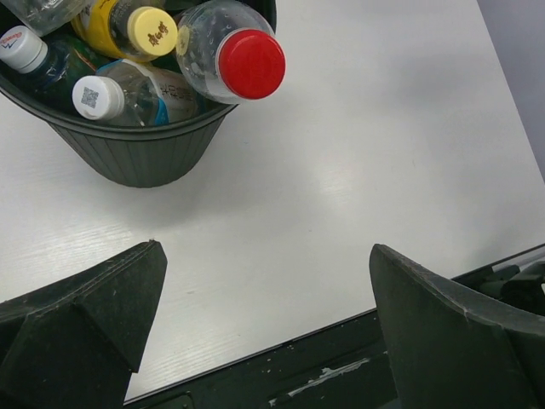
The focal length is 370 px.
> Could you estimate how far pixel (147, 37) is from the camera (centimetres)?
Around 24.4 centimetres.
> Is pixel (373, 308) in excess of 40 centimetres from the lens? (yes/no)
Yes
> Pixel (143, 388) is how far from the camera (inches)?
Around 18.8 inches.
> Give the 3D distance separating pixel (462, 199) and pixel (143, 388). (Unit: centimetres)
Straight line: 61.5 centimetres.
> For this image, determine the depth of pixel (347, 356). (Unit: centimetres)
56.0 centimetres, roughly.
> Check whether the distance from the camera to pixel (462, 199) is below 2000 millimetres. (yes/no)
Yes
